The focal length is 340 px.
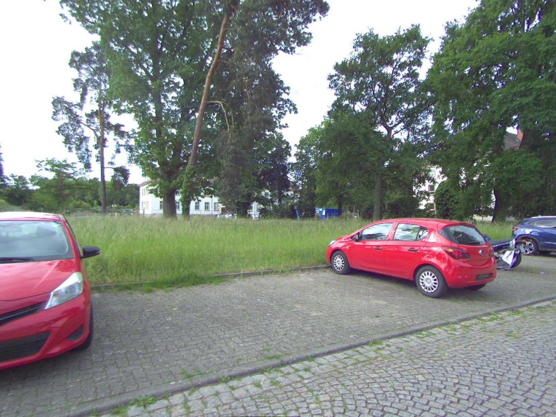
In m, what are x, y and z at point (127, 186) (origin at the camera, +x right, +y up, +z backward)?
(-18.63, 2.57, -41.51)

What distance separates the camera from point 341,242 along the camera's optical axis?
881cm

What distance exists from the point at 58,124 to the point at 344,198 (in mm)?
40742

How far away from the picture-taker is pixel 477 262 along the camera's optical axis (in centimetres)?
685

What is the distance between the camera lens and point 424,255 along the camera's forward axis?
6.85 m

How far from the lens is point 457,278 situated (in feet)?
21.5

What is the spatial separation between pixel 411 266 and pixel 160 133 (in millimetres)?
27548

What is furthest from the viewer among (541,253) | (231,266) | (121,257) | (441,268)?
(541,253)

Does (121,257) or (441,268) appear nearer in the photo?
(441,268)

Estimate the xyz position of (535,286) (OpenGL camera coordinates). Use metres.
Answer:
(5.64, -1.65, -7.76)

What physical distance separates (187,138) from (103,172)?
16.2 metres

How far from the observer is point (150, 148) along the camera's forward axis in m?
30.2

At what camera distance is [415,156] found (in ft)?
89.2

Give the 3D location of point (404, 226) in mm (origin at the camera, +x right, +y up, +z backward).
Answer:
(2836, -382, -7842)

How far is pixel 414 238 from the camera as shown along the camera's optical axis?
23.5ft

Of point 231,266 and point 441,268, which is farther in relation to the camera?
point 231,266

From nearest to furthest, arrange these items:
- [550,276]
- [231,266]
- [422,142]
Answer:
1. [231,266]
2. [550,276]
3. [422,142]

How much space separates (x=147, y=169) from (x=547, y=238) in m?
27.8

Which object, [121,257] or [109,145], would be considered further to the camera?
[109,145]

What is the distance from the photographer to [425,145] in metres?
28.8

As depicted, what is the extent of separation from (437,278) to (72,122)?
4676cm

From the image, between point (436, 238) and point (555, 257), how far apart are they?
936cm

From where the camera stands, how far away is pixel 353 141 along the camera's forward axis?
31116 millimetres
